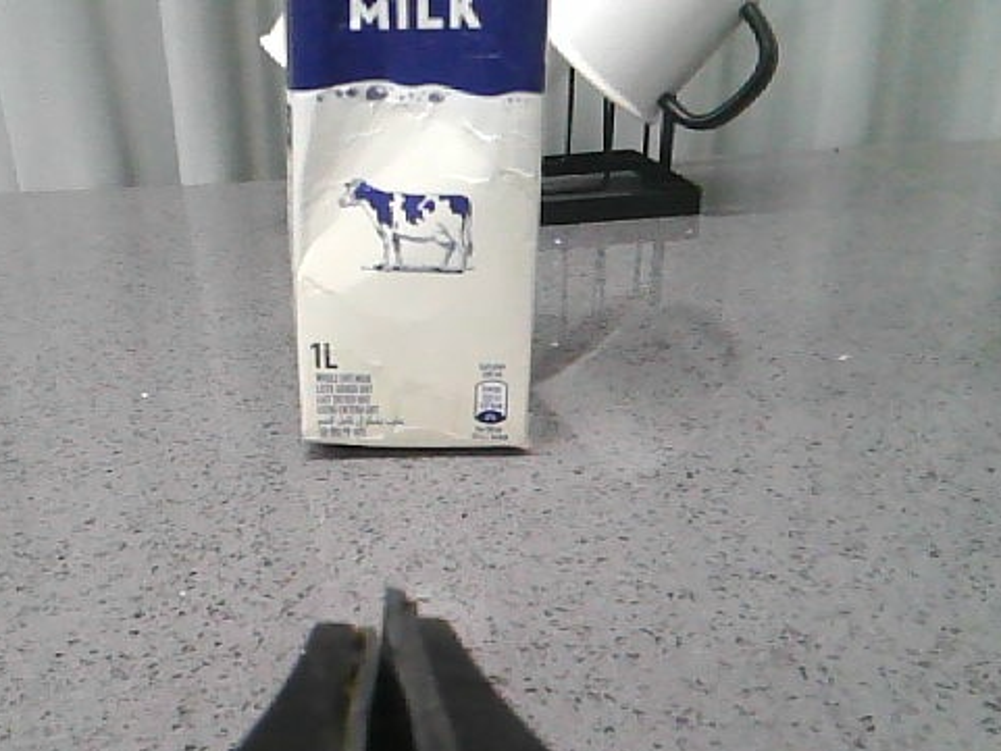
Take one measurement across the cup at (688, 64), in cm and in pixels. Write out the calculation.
True span ≈ 10.6 cm
Endpoints: (571, 64), (777, 64)
Span in pixels = 777 - 571 = 206 px
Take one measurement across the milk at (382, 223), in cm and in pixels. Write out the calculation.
True span ≈ 7.2 cm
Endpoints: (292, 223), (535, 223)
Span in pixels = 535 - 292 = 243 px
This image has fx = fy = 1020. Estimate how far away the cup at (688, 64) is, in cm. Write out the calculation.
Depth = focal length · true span / span in pixels = 1020 · 10.6 / 206 = 52.5 cm
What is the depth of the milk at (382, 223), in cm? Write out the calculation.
Depth = focal length · true span / span in pixels = 1020 · 7.2 / 243 = 30.2 cm
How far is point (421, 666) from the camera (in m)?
0.105
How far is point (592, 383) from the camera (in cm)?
38.5
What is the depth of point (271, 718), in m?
0.094
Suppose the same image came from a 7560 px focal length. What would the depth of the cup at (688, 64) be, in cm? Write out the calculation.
Depth = focal length · true span / span in pixels = 7560 · 10.6 / 206 = 389.0 cm
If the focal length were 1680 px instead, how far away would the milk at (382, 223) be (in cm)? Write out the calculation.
Depth = focal length · true span / span in pixels = 1680 · 7.2 / 243 = 49.8 cm
